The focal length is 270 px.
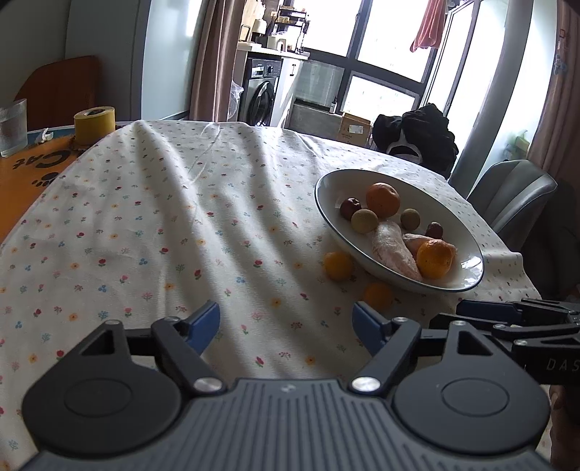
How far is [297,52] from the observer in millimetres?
2188

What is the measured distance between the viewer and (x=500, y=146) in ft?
3.256

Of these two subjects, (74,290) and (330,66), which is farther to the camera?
(330,66)

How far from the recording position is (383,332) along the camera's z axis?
102 mm

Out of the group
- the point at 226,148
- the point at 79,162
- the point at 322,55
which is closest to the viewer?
the point at 79,162

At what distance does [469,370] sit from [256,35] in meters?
2.401

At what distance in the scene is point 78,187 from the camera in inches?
9.68

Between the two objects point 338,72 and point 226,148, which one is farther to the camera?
point 338,72

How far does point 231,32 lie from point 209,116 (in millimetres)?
437

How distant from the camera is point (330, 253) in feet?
0.762

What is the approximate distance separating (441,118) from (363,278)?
125.8 cm

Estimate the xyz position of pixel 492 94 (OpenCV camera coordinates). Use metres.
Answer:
(1.001, -0.716, 0.876)

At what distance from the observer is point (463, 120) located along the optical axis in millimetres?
1349

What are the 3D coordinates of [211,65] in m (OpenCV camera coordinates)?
(-0.333, -0.781, 0.977)

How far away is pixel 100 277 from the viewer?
17.4 cm

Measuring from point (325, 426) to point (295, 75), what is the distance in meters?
2.786

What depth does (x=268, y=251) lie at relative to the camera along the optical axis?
23.9 cm

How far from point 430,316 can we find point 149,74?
1035 millimetres

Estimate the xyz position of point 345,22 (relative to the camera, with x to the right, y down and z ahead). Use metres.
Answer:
(0.598, -2.255, 2.041)

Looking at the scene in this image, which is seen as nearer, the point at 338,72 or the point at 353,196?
the point at 353,196

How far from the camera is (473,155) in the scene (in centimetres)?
107.8

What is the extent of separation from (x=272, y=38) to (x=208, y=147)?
178.4 cm

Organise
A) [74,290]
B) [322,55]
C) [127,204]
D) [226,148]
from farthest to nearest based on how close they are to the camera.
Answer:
1. [322,55]
2. [226,148]
3. [127,204]
4. [74,290]
